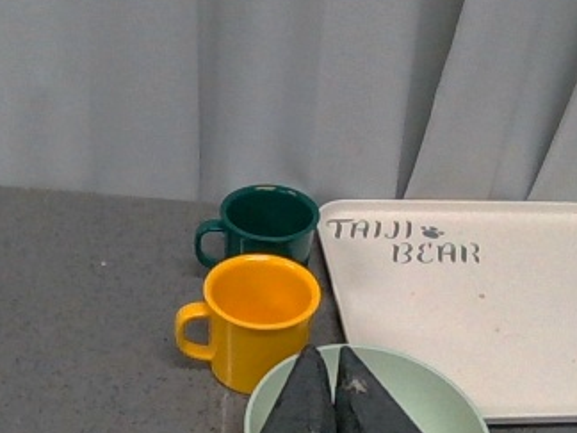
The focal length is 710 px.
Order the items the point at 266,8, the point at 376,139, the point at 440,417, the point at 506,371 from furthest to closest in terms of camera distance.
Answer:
the point at 376,139 > the point at 266,8 > the point at 506,371 > the point at 440,417

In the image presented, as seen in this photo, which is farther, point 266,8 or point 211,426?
point 266,8

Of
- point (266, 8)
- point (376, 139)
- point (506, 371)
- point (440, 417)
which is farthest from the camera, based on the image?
point (376, 139)

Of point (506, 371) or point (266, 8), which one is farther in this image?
point (266, 8)

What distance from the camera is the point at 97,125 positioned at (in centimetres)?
65.8

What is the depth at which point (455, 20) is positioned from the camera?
61.6 centimetres

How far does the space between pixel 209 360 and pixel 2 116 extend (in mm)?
329

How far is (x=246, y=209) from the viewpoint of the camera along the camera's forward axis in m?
0.583

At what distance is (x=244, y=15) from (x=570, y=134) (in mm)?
319

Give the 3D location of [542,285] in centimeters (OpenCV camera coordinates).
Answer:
(21.7, 6.0, 61.9)

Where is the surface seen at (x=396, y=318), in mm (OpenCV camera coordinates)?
(85, 81, 567)

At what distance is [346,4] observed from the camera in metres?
0.590

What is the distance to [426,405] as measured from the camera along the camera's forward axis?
43.4cm

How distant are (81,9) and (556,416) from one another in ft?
1.597

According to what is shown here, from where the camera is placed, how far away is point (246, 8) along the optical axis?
607mm

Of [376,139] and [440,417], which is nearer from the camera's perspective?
[440,417]

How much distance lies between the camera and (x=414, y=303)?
1.915 feet

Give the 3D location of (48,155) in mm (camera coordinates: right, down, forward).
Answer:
(-232, -58, 678)

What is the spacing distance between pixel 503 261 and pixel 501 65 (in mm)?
172

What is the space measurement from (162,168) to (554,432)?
1.337 feet

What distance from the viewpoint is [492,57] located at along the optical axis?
0.617 m

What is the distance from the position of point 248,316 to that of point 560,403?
22.8 centimetres

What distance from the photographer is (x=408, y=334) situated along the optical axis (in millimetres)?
552
